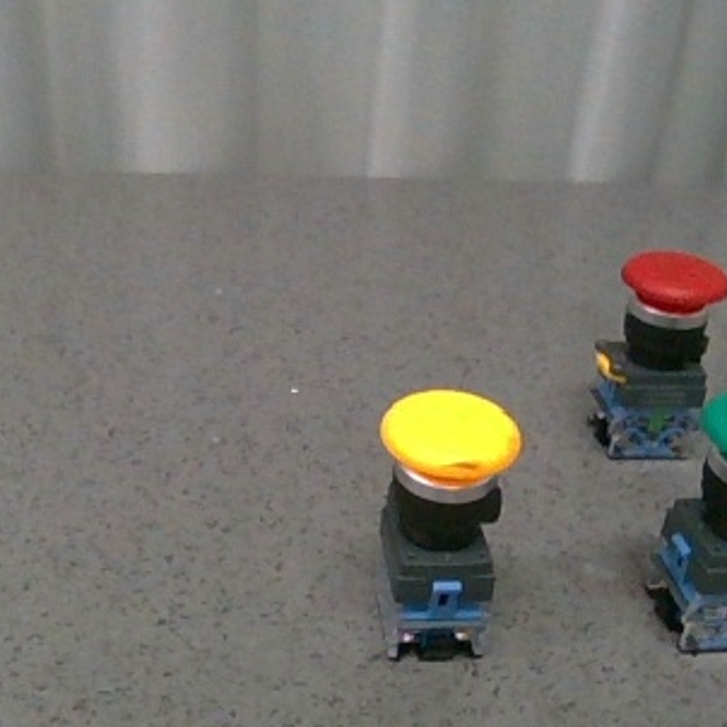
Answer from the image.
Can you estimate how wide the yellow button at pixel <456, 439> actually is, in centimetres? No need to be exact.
About 4 cm
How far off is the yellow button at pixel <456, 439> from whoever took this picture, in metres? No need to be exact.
About 0.27 m
